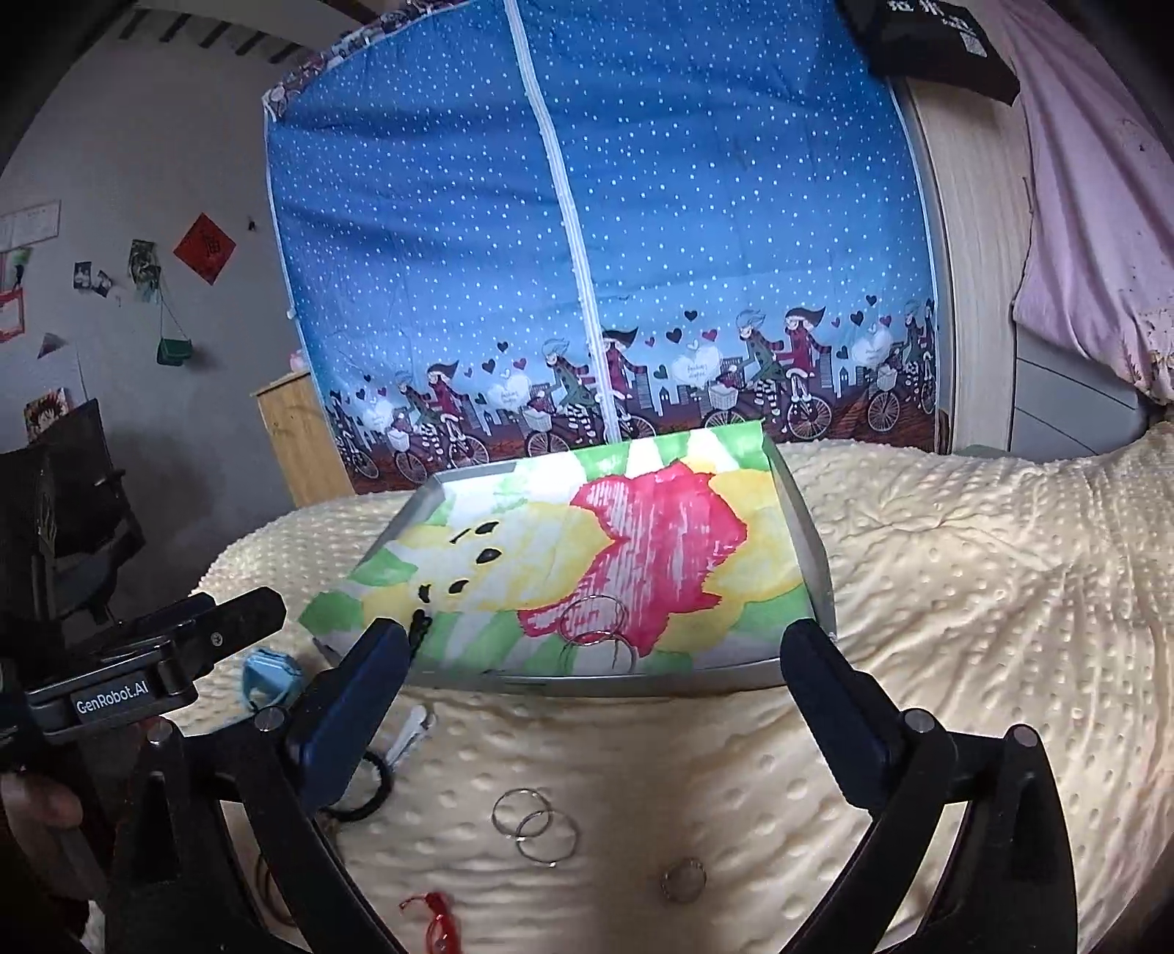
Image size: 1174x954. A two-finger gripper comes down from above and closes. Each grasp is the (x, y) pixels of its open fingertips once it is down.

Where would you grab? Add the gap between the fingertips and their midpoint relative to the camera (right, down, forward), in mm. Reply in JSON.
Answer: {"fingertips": [[399, 713], [438, 732]], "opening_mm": 33, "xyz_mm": [-102, 135, 228]}

